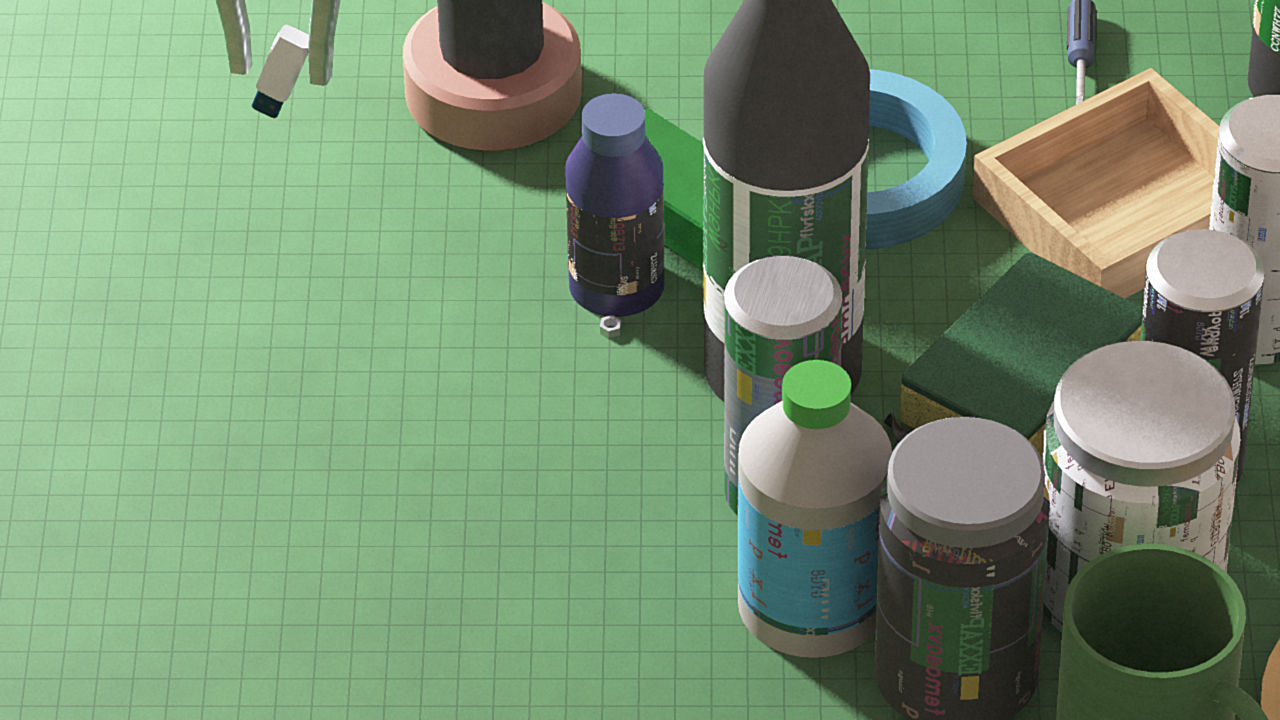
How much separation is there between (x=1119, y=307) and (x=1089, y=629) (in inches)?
9.29

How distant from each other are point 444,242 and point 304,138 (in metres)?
0.106

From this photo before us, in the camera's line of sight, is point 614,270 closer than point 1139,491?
No

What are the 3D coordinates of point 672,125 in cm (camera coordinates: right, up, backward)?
(1.6, 11.6, -249.4)

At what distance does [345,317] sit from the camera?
244.3cm

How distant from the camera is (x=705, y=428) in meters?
2.387

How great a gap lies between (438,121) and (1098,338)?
1.192ft

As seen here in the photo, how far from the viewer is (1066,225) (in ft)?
8.010

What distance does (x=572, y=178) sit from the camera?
239.4cm

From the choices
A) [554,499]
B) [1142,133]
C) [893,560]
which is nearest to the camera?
[893,560]

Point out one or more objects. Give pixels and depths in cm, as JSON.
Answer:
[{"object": "jar", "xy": [1137, 459], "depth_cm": 219.3}]

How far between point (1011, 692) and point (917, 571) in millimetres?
92

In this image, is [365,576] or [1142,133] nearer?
[365,576]

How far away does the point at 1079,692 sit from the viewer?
2169mm

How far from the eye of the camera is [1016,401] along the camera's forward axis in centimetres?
235.3

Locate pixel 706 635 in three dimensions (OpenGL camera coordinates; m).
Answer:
(0.030, -0.126, -2.293)

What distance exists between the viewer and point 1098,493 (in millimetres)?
2206

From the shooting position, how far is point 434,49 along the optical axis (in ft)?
8.295
